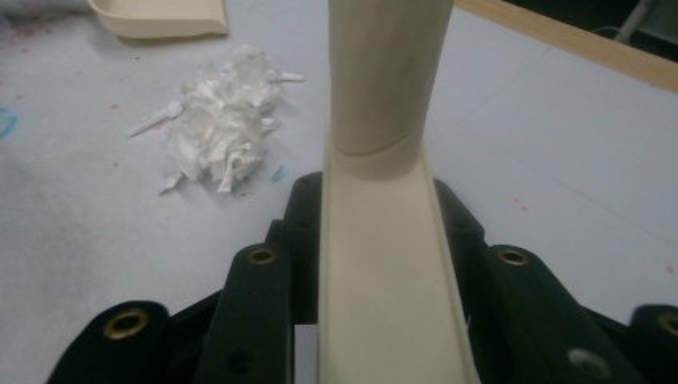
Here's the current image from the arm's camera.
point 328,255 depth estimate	76 mm
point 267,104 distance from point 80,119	128 mm
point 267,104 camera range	237 mm
